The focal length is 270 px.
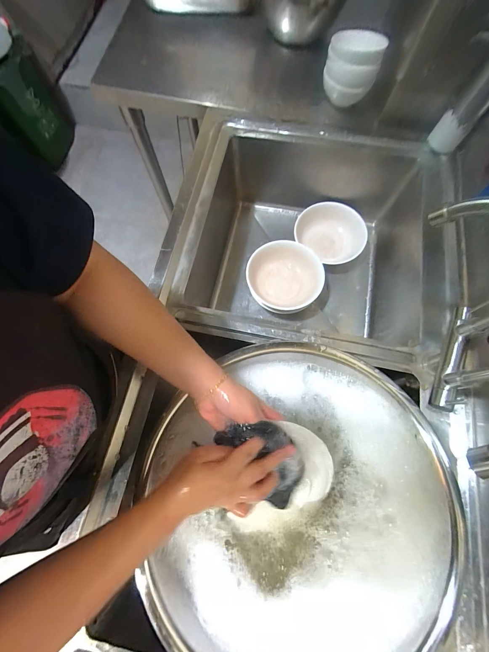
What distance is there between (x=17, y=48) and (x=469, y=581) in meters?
2.607

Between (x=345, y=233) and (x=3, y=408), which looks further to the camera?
(x=345, y=233)

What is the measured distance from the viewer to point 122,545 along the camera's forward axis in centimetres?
28.9

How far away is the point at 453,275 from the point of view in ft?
1.650

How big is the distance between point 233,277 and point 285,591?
25.30 inches

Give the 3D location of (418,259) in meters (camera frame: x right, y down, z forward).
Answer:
(0.364, -0.139, 0.569)

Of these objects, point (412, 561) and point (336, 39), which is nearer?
point (412, 561)

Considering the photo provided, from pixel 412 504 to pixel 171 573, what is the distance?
33.8 centimetres

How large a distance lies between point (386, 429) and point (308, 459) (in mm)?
134

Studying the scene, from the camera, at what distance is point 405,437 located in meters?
0.401

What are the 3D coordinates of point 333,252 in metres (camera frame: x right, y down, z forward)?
(0.253, -0.210, 0.775)

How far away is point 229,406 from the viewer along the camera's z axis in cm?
35.1

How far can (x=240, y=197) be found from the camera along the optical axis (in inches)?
32.12

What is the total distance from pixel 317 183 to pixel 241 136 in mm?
232

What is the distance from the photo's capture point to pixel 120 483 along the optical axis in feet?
1.405

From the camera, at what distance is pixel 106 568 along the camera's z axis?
27.9cm

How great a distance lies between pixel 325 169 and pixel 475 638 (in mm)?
872

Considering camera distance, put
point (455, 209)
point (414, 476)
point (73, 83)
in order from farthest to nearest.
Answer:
point (73, 83)
point (414, 476)
point (455, 209)

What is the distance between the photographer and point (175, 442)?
412mm

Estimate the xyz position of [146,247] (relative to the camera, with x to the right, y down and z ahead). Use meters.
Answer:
(-0.583, -0.465, 1.610)

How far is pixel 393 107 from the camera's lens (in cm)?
60.3

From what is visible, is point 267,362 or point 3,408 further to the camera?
point 267,362

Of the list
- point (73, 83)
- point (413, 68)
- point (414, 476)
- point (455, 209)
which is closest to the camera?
point (455, 209)
